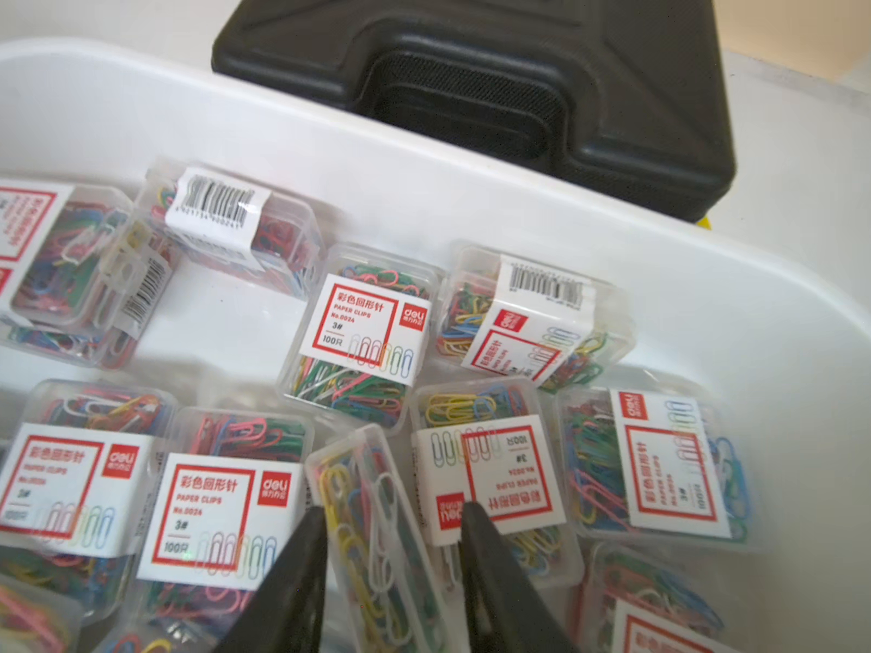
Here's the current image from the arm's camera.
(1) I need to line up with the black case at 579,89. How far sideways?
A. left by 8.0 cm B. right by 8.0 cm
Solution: B
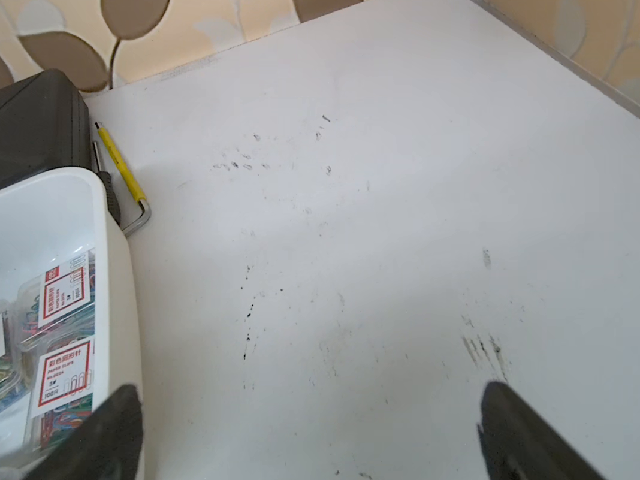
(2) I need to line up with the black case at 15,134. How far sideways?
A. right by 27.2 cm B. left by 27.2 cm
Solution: B
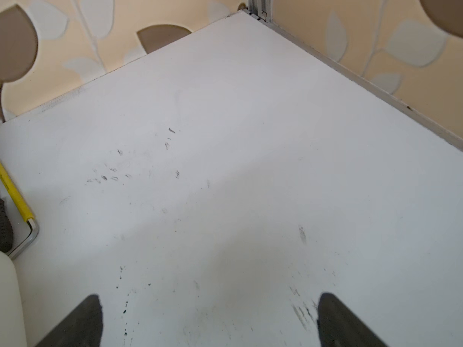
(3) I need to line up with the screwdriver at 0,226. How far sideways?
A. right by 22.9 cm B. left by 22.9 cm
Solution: B
